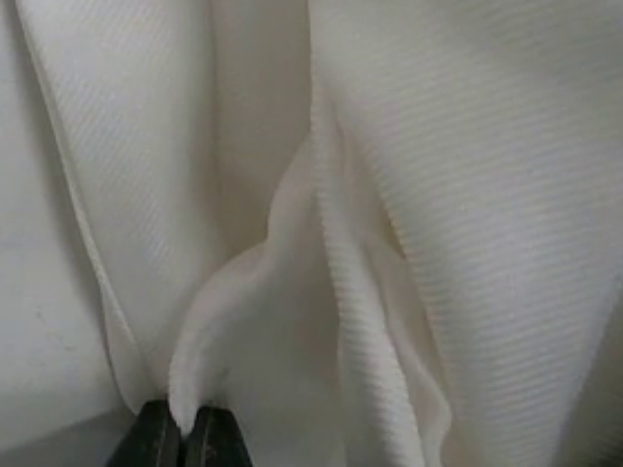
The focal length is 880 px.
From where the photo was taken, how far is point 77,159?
12.7cm

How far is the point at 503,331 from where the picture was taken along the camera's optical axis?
0.114 meters

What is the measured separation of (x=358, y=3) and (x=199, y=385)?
61 mm

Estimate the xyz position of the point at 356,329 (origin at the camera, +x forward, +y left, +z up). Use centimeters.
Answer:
(12.0, -0.6, -1.3)

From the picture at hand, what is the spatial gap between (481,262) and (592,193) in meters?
0.016

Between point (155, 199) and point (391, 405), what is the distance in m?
0.048

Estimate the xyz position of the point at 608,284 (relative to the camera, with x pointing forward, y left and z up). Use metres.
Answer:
(0.116, -0.038, -0.007)

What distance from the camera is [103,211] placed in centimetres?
13.1

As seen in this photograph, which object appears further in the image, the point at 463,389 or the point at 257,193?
the point at 257,193

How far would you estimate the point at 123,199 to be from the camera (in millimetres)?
132

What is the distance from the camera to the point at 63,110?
0.406 ft

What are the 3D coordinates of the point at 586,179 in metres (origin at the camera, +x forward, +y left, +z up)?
(0.113, -0.033, 0.006)

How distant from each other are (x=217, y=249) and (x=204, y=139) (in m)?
0.018

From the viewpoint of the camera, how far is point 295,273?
0.140 meters

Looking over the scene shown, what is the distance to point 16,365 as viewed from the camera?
127 mm

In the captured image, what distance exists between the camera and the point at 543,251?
11.4 centimetres

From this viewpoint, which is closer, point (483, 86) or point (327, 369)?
point (483, 86)

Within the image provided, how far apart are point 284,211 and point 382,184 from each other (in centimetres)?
2.6

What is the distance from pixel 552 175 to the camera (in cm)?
11.3

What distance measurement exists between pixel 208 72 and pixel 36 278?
0.041 meters
